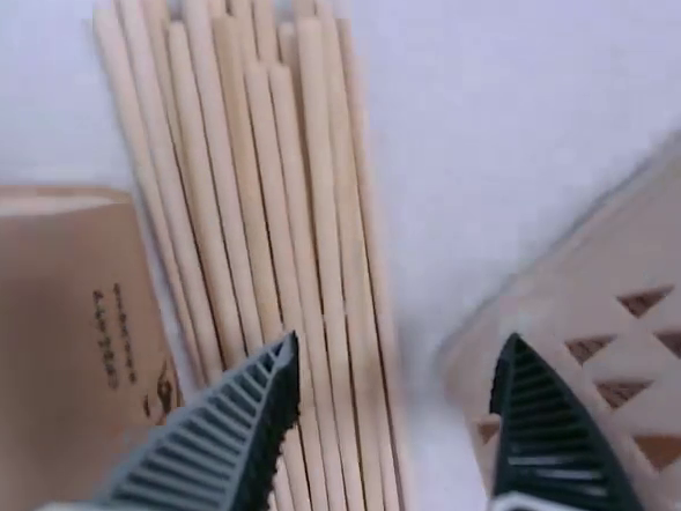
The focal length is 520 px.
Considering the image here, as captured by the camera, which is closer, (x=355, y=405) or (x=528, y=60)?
(x=528, y=60)

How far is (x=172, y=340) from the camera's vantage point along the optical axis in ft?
0.480

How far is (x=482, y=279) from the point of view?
140 mm

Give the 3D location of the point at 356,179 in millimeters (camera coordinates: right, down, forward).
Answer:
(4, -18, 127)

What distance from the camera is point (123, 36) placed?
111 mm

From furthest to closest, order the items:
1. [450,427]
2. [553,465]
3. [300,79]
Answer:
[450,427]
[300,79]
[553,465]

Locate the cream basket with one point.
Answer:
(612, 272)

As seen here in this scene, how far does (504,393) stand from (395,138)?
6.0 centimetres

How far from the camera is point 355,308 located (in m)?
0.143

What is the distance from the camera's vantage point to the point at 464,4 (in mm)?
109

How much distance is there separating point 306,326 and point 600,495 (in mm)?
82

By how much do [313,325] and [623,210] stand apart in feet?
0.272

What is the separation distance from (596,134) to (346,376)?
0.089 m

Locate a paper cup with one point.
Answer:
(45, 317)

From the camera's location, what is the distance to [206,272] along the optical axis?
0.449 ft

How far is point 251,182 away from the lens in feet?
0.414

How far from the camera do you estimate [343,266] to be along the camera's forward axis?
0.137 m

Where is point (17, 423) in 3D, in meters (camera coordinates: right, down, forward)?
(-0.055, 0.029, 0.088)

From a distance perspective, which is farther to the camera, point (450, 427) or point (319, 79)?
point (450, 427)
